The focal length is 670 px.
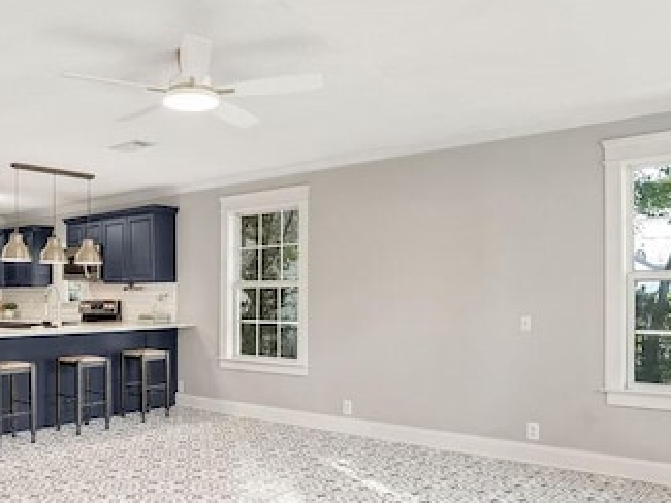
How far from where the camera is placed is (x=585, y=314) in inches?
203

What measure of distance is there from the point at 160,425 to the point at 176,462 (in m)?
1.50

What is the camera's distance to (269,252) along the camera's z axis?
6.94 m

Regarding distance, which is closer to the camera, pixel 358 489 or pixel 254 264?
pixel 358 489

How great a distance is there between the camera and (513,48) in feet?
12.5

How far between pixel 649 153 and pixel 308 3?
9.77 feet

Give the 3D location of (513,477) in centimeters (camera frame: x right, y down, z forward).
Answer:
(120, 159, 486)

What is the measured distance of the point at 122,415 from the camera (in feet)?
22.3

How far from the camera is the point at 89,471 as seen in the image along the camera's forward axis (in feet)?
14.8

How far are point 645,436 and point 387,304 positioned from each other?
7.02 feet

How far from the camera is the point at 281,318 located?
682 cm

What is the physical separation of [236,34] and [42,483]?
10.3 feet

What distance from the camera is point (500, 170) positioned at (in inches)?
220

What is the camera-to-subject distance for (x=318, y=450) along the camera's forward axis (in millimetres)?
5462

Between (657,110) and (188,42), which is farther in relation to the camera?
(657,110)

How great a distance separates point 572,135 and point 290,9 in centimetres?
291

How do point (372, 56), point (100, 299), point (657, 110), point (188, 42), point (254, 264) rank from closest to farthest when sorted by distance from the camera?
point (188, 42), point (372, 56), point (657, 110), point (254, 264), point (100, 299)

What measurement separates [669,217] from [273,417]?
3.77 meters

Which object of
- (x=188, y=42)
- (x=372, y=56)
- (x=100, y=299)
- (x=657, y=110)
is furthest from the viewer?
(x=100, y=299)

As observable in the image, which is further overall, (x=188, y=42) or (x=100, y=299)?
(x=100, y=299)

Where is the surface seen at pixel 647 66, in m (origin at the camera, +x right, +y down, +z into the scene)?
(1.70, -1.02, 4.26)

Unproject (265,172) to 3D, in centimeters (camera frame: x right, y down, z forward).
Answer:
(-73, -79, 679)

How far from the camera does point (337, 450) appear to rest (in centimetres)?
548
